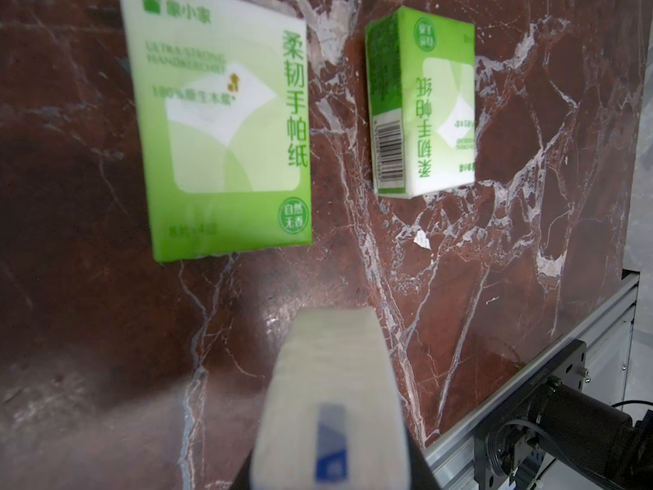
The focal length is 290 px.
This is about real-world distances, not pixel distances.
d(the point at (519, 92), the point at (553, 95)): 54 mm.
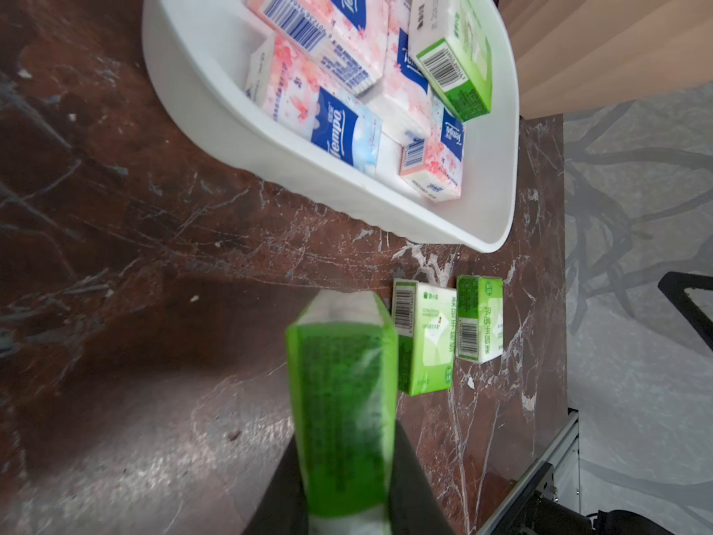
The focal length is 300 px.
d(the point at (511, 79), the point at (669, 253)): 549 mm.
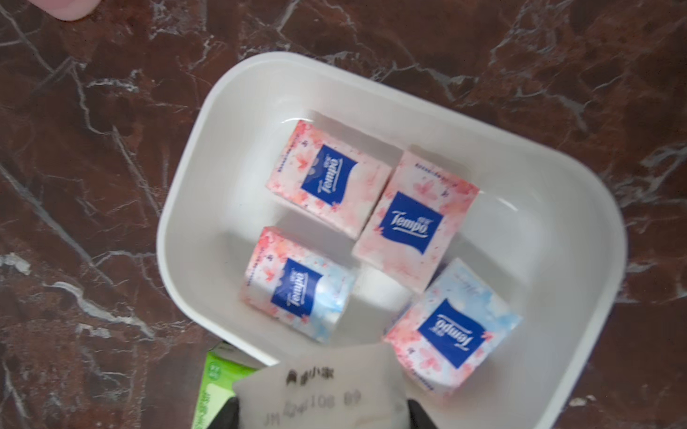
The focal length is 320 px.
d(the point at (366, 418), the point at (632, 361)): 240 mm.
